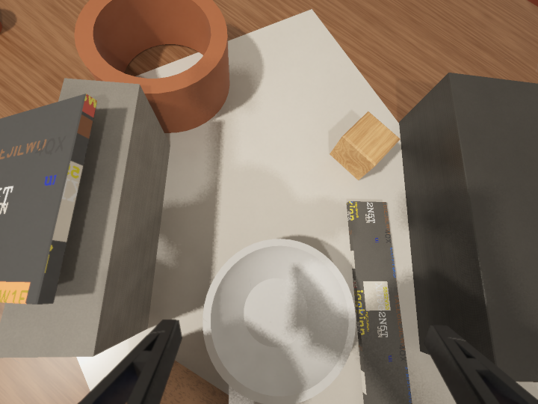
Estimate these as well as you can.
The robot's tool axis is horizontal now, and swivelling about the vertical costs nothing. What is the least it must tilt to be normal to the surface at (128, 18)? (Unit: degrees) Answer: 0
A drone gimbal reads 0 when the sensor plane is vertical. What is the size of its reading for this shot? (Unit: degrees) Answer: 73
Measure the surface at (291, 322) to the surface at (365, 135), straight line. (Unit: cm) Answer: 14.0
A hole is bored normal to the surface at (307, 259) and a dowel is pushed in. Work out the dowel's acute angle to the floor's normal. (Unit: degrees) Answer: 57
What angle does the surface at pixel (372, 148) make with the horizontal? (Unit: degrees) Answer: 0
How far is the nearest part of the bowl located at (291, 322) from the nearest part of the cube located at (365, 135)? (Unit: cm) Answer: 7.3
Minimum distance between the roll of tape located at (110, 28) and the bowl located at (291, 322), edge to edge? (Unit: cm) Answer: 10.6
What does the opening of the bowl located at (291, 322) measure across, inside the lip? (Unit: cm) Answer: 8.2
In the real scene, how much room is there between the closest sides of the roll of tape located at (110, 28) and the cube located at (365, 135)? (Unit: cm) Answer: 9.7
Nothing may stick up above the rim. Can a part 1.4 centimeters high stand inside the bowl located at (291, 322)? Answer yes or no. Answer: Yes.
